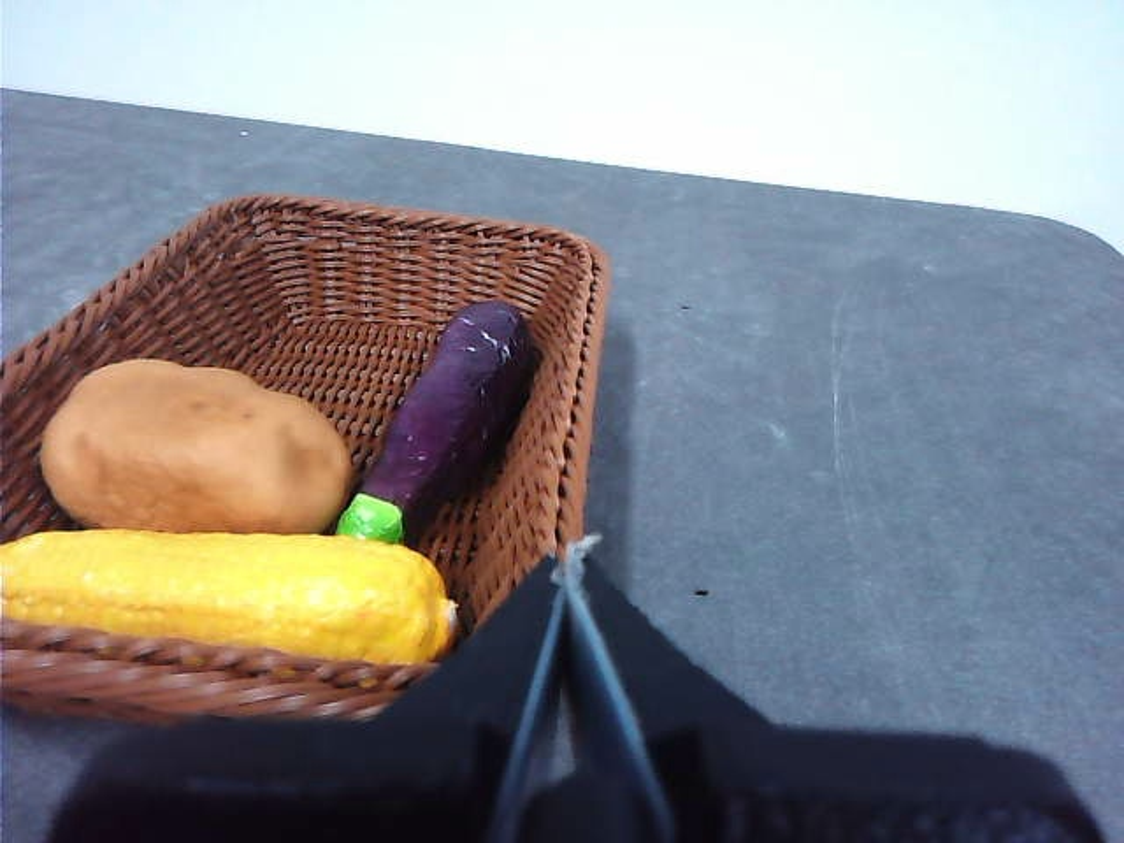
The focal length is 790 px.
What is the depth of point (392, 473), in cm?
26.6
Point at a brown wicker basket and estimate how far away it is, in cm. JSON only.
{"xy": [322, 297], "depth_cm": 40.6}
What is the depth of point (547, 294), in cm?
39.3
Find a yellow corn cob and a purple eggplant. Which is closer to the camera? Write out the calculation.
Yellow corn cob: pixel (309, 596), depth ≈ 20.7 cm
Purple eggplant: pixel (459, 413), depth ≈ 29.4 cm
Comparison: 20.7 < 29.4
Closer to the camera: yellow corn cob
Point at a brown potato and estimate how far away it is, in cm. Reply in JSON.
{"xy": [158, 443], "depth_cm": 22.7}
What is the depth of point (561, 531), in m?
0.209
